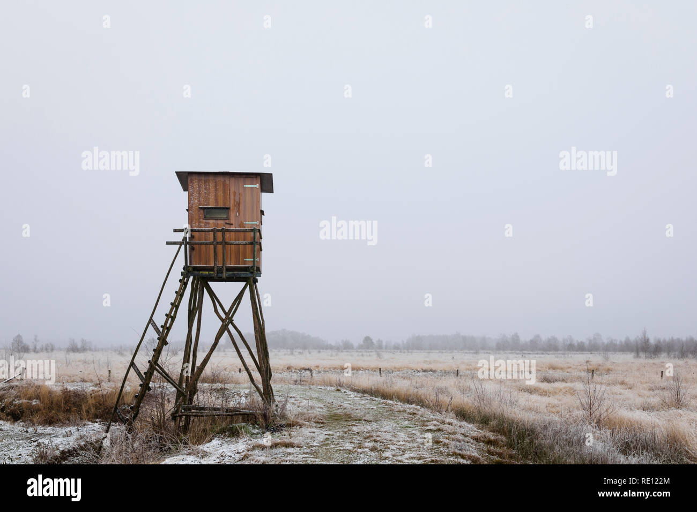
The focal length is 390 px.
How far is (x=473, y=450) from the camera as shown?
9.60 meters

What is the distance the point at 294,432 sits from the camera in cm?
1112

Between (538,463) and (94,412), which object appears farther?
(94,412)

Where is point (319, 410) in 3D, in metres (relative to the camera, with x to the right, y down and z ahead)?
(-1.11, 5.90, 14.86)

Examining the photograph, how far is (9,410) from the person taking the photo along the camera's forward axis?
14734 mm

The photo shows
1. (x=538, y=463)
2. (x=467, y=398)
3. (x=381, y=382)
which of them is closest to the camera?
(x=538, y=463)

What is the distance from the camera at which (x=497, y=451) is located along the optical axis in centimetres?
965

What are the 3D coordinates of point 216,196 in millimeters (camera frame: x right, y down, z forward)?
(-4112, -1868, 12172)

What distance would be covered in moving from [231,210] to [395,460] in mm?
8398

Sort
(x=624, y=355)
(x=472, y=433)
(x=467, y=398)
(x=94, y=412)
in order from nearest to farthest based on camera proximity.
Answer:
(x=472, y=433), (x=94, y=412), (x=467, y=398), (x=624, y=355)

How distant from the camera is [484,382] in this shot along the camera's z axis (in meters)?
25.7

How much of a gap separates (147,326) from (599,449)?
1197 cm

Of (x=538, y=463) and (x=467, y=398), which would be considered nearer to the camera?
(x=538, y=463)

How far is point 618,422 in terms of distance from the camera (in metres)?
12.8

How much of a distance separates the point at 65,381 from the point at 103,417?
11865mm

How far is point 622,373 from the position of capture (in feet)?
117

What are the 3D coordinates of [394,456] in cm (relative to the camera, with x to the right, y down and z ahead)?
(110, 474, 922)

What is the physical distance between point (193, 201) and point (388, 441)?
904 cm

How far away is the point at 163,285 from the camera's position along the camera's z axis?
10695 millimetres

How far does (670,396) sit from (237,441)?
21603 mm

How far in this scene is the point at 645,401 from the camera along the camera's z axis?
19.1 meters

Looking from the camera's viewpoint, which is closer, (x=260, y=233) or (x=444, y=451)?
(x=444, y=451)
